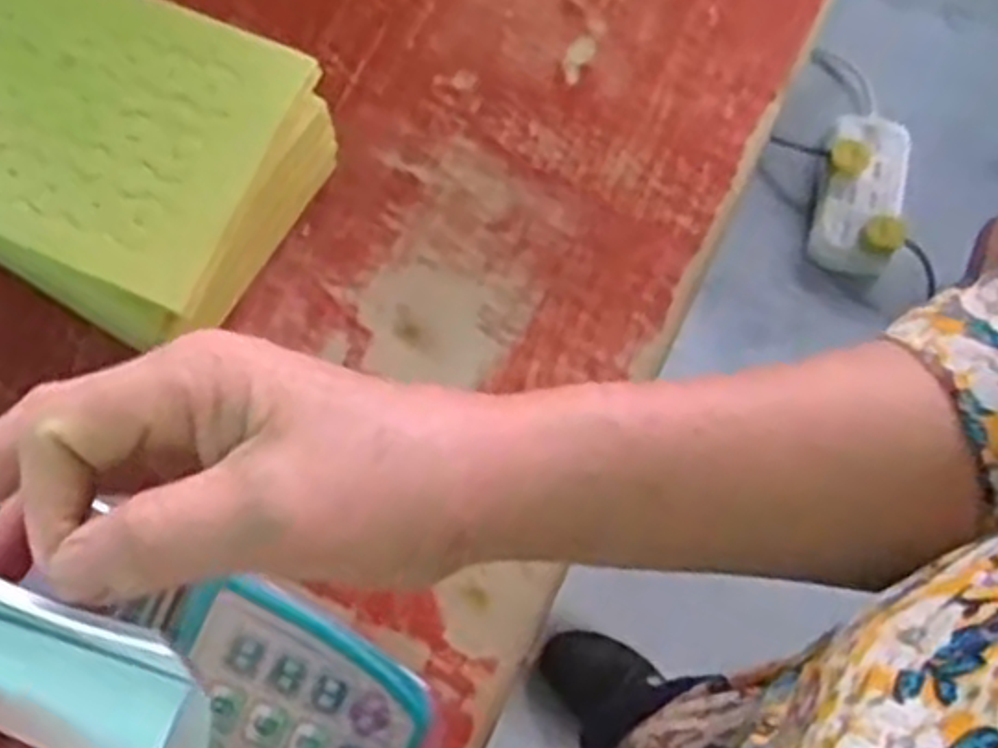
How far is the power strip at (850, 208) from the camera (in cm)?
144.8
